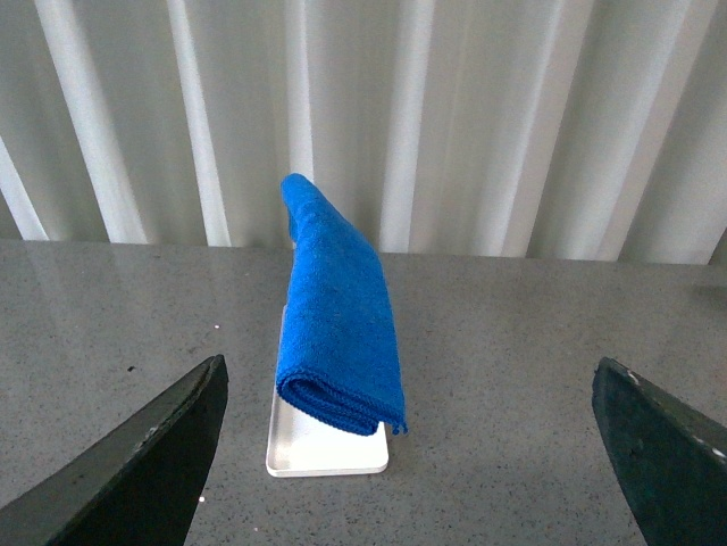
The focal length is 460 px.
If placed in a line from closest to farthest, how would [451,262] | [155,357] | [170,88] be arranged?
[155,357] → [170,88] → [451,262]

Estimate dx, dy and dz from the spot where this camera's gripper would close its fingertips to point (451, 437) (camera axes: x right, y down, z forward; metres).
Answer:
(0.073, 0.125, 0.321)

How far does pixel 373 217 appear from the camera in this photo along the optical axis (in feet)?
2.417

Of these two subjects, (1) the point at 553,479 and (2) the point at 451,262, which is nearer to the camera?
(1) the point at 553,479

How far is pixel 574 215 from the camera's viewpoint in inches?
29.07

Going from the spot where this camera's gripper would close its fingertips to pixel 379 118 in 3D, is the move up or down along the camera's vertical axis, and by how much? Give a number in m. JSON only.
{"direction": "up", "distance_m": 0.252}

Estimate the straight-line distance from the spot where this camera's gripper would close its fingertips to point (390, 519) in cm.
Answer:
29.9

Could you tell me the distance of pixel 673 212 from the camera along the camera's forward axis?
0.737 m

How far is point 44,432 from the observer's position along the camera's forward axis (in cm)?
40.8

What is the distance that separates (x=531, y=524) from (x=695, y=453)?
0.333 metres

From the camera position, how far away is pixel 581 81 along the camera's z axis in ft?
2.044

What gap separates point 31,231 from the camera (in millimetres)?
719

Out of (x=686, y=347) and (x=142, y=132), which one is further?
(x=142, y=132)

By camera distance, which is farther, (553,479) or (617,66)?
(617,66)

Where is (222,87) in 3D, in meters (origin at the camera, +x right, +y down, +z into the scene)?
(-0.187, -0.255, 0.595)

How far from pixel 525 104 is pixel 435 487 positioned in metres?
0.502

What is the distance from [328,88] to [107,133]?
31.1 cm

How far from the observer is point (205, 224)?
2.449 feet

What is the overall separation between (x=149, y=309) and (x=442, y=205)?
451mm

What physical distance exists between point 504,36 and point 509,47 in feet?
0.047

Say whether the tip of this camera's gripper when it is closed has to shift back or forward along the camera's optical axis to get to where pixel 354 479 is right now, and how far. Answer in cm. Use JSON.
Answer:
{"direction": "forward", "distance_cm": 27.9}

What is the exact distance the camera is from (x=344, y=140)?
2.129 ft

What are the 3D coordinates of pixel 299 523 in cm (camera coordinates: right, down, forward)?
(-4.9, 18.6, 34.6)

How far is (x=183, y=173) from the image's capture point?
2.303 ft

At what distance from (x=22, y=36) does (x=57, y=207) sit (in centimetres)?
24.1

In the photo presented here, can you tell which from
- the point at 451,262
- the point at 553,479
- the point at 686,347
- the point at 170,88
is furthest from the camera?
the point at 451,262

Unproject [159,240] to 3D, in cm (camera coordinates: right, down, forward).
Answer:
(-33.9, -6.6, 74.9)
